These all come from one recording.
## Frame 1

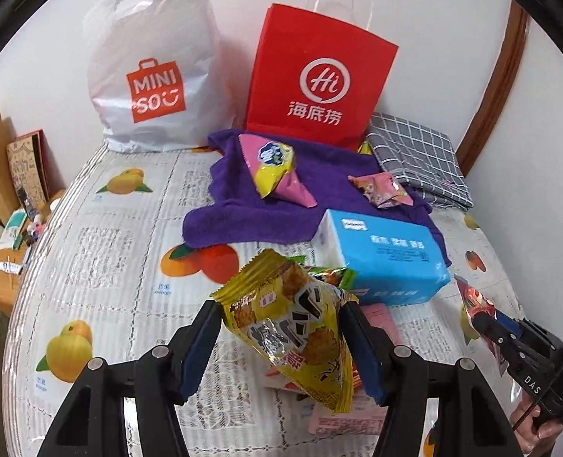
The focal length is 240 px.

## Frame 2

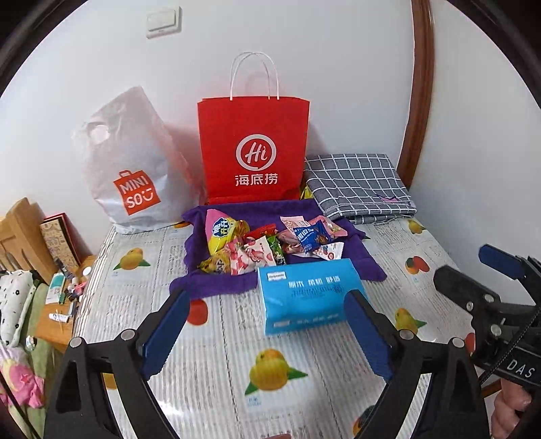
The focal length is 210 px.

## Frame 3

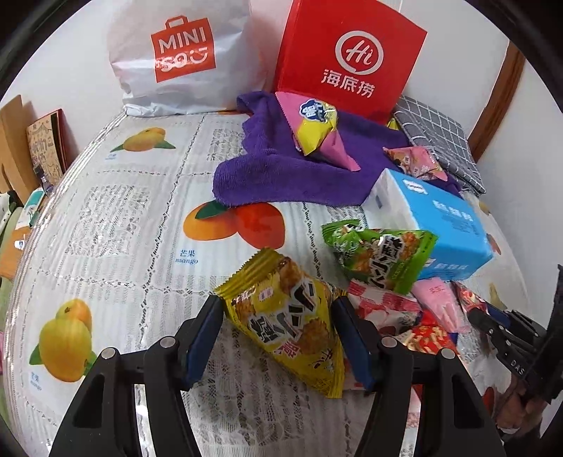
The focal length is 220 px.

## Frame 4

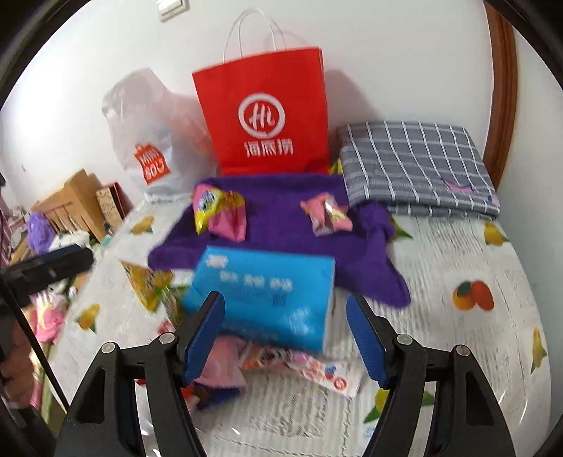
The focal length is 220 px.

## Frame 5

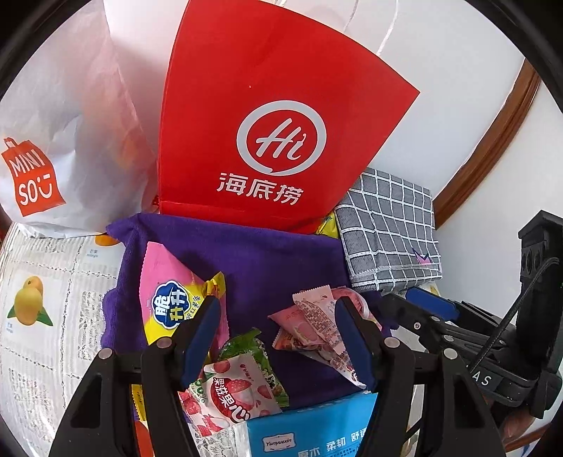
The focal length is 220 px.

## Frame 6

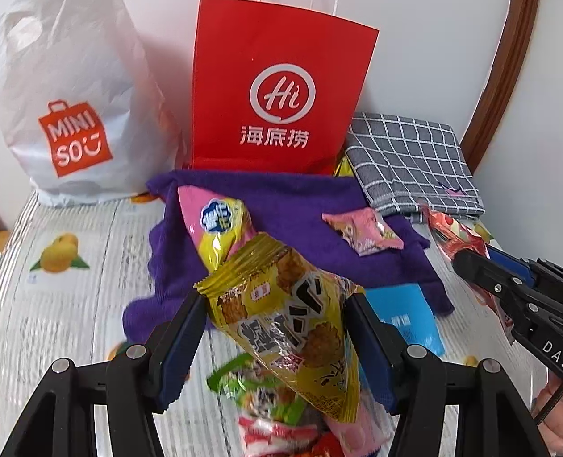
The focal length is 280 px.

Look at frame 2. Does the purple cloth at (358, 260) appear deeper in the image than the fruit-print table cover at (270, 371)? Yes.
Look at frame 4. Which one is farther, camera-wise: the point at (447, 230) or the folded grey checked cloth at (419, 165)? folded grey checked cloth at (419, 165)
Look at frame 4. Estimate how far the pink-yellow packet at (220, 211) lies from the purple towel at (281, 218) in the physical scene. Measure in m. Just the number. 0.103
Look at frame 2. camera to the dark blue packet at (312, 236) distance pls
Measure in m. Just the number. 0.362
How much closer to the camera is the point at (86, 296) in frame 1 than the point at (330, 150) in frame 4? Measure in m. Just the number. 0.266
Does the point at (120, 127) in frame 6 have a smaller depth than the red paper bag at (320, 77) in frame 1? Yes.
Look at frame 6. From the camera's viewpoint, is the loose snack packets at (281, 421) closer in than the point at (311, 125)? Yes.
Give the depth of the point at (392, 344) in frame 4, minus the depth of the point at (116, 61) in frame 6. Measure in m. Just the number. -0.140
